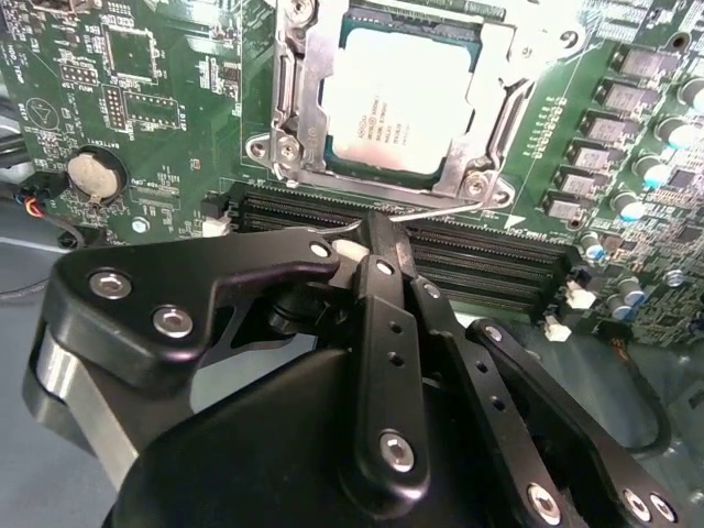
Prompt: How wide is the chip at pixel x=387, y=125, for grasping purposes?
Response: 2.0 inches

